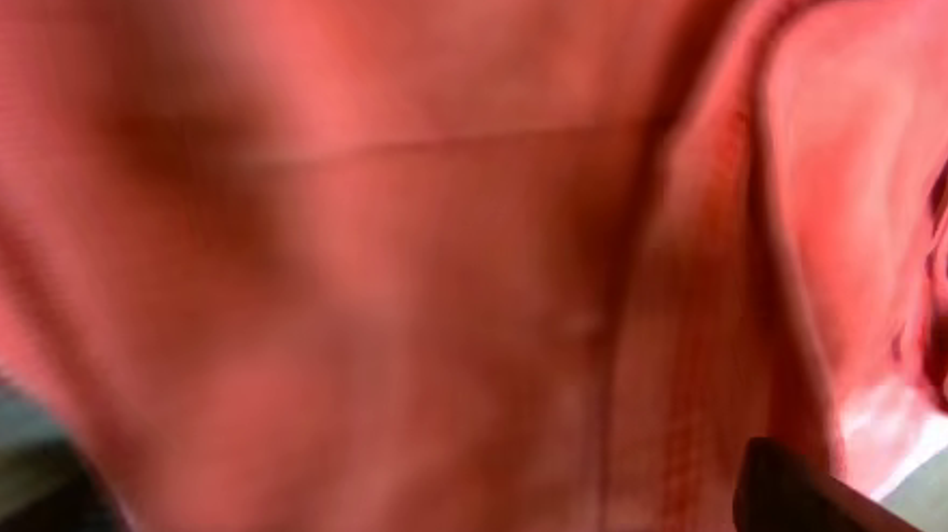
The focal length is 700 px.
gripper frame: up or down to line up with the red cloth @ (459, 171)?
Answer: up
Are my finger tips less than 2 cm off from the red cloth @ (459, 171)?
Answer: no
